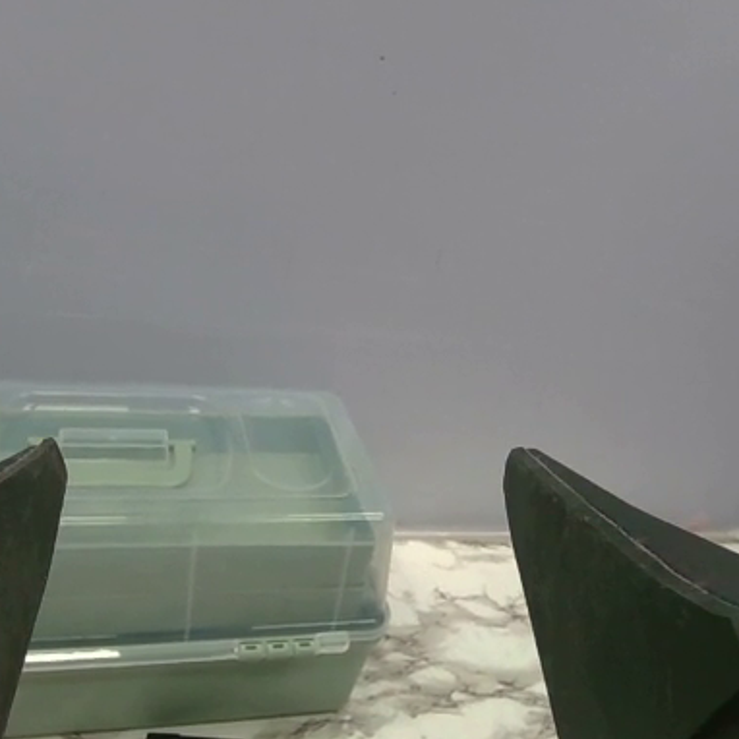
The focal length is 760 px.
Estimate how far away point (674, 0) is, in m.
0.643
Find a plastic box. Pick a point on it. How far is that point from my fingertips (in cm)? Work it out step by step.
Where the fingertips would meet: at (283, 465), depth ≈ 14.9 cm
Plastic box: at (219, 577), depth ≈ 52.7 cm
Ahead = object depth - fingertip depth = 52.7 - 14.9 = 37.8 cm
Right of the fingertips ≈ -6.2 cm
Down from the fingertips ≈ 12.6 cm
Total distance = √(ahead² + right² + down²) = √(37.8² + (-6.2)² + 12.6²) = 40.3 cm
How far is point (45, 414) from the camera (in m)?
0.587
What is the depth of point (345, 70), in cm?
62.7
